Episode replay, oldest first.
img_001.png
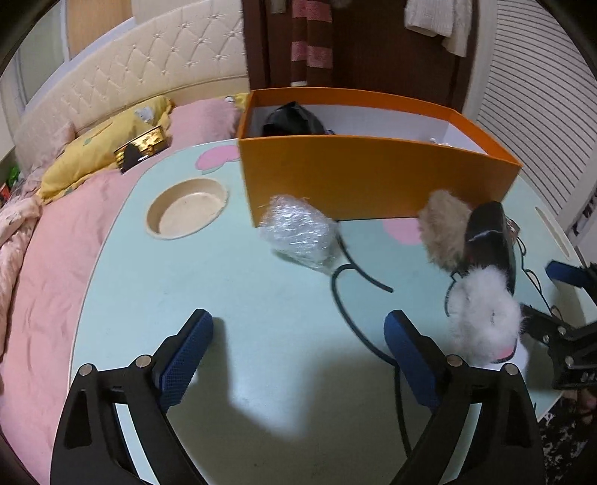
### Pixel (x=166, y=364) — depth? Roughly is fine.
About 64 mm from the camera.

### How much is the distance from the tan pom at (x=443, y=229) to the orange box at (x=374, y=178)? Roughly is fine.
Just about 55 mm.

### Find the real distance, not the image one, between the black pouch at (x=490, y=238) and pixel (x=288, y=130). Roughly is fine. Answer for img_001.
approx 148 mm

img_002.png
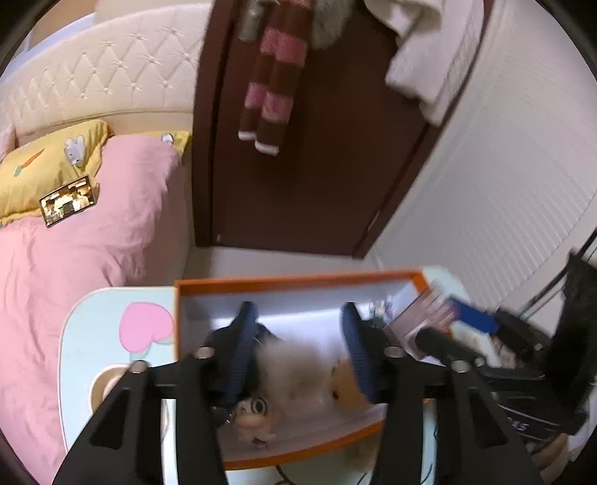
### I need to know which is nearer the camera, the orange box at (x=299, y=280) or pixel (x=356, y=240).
The orange box at (x=299, y=280) is closest.

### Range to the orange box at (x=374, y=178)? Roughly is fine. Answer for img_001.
Somewhere near 131 mm.

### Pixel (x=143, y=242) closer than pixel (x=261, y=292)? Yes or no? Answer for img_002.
No

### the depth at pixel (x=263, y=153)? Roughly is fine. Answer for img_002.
Approximately 661 mm.

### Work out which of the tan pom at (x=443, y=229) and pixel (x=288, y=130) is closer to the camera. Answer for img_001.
The tan pom at (x=443, y=229) sits closer.

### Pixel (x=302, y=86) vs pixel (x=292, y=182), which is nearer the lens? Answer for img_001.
I'd say pixel (x=292, y=182).

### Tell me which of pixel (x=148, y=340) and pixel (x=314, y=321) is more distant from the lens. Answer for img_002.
The more distant is pixel (x=314, y=321).

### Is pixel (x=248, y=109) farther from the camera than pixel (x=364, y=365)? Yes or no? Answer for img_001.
Yes

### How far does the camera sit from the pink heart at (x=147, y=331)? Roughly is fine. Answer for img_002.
Close to 167 mm.

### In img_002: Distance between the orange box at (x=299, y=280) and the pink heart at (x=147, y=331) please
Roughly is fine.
The distance is about 149 mm.

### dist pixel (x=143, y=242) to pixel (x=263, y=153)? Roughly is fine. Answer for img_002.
Estimated: 440 mm.

